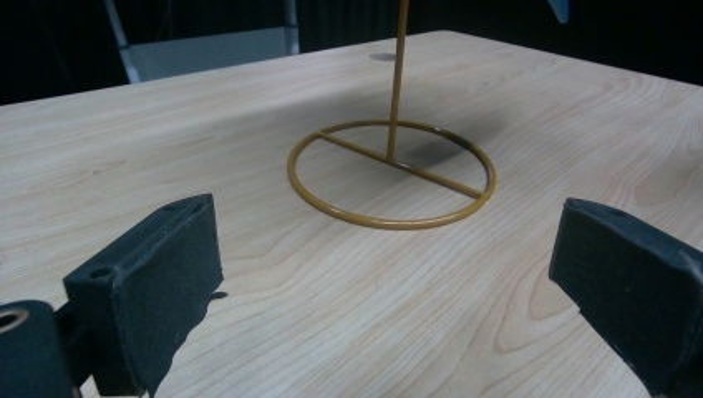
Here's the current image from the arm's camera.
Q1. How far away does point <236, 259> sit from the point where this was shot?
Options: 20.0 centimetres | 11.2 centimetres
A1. 20.0 centimetres

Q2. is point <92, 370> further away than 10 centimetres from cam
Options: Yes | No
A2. No

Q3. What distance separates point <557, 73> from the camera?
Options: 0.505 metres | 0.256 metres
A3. 0.505 metres

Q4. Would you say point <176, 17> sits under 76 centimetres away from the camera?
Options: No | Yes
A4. No

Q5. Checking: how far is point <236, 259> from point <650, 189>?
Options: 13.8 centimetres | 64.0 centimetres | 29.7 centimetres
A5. 29.7 centimetres

